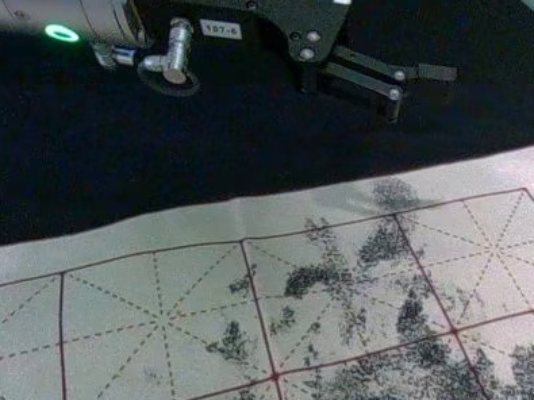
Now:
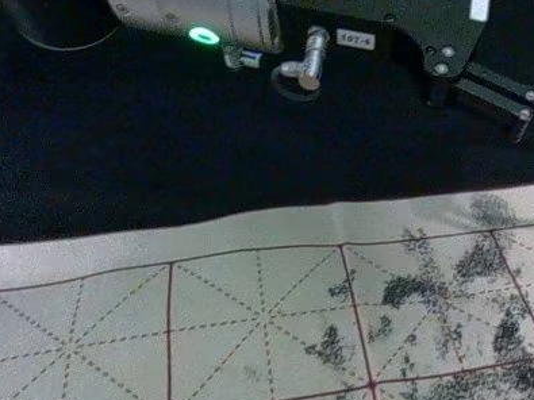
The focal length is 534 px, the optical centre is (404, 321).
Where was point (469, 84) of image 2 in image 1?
[338, 68]
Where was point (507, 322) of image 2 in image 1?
[411, 302]
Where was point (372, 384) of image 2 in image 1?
[275, 376]
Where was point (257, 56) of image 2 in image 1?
[130, 52]
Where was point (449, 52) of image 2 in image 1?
[314, 36]
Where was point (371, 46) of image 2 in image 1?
[238, 35]
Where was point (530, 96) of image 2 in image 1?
[399, 76]
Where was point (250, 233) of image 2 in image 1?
[146, 235]
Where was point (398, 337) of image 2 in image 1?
[301, 327]
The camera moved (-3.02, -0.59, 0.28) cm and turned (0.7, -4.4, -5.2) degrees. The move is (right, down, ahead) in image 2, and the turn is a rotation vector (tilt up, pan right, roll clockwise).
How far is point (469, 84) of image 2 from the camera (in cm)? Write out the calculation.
Same point in image 1: (338, 68)
Lens distortion: small
Without the rotation = (338, 68) rotated by (-0.7, 4.4, 5.2) degrees = (402, 74)
Parallax in x = 402 - 469 = -67 px
Pixels from centre = 402 - 404 = -2 px
Depth = (focal length * move right - pixels from centre * move ahead) / parallax = (534 * (-3.02) - (-2) * 0.28) / (-67) = (-1612.68 - (-0.56)) / (-67) = -1612.12 / (-67) = 24.1 cm
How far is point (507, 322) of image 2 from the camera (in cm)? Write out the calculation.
Same point in image 1: (411, 302)
Lens distortion: small
Without the rotation = (411, 302) rotated by (-0.7, 4.4, 5.2) degrees = (453, 311)
Parallax in x = 453 - 507 = -54 px
Pixels from centre = 453 - 404 = 49 px
Depth = (focal length * move right - pixels from centre * move ahead) / parallax = (534 * (-3.02) - 49 * 0.28) / (-54) = (-1612.68 - 13.72) / (-54) = -1626.4 / (-54) = 30.1 cm
